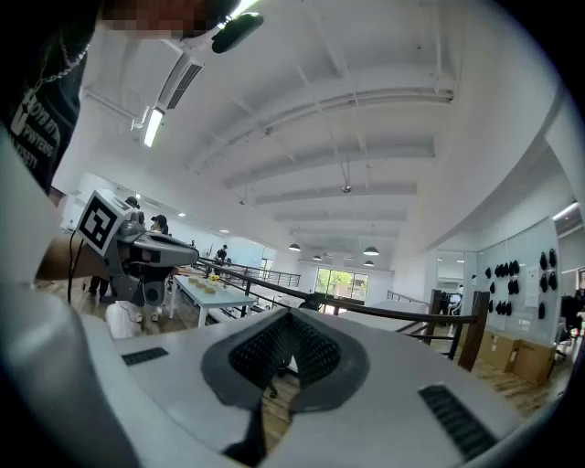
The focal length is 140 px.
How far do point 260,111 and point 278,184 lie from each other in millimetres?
2439

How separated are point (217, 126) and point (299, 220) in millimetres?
4402

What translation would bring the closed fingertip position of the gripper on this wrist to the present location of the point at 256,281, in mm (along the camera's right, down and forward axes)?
(-540, 622, 1895)

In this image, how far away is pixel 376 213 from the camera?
4.451 meters

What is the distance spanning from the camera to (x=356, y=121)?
165.6cm

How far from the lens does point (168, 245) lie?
0.177 m

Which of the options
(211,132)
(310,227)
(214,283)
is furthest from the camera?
(310,227)

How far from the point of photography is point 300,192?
4.381 meters

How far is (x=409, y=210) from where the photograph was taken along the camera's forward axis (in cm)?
354.1

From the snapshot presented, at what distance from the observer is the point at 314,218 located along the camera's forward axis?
5506 millimetres

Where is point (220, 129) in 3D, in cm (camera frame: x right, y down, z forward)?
(-138.2, -208.6, 208.0)

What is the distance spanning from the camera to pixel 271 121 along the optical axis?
5.844ft

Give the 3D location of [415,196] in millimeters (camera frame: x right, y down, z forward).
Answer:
(3230, -1091, 2840)

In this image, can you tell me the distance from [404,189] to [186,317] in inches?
216.21

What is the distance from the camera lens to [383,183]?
3017mm

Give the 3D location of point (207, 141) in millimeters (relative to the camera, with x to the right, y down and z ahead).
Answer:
(-1863, -2102, 2365)

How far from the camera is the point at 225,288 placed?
1.818 meters

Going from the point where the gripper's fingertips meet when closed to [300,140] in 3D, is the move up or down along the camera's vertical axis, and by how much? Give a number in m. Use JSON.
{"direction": "up", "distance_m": 1.939}

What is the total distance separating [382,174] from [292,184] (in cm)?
243.4

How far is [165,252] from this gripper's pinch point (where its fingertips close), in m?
0.194

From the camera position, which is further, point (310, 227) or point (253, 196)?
point (310, 227)

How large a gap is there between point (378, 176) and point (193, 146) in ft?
14.685

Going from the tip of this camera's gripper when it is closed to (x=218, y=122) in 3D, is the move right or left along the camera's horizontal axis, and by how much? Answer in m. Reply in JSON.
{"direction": "left", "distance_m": 1.347}

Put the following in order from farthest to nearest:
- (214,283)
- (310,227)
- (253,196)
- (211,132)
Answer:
(310,227) → (253,196) → (211,132) → (214,283)

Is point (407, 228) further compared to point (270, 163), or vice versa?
point (407, 228)

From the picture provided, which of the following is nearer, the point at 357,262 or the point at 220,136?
the point at 220,136

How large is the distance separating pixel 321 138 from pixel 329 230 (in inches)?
168.85
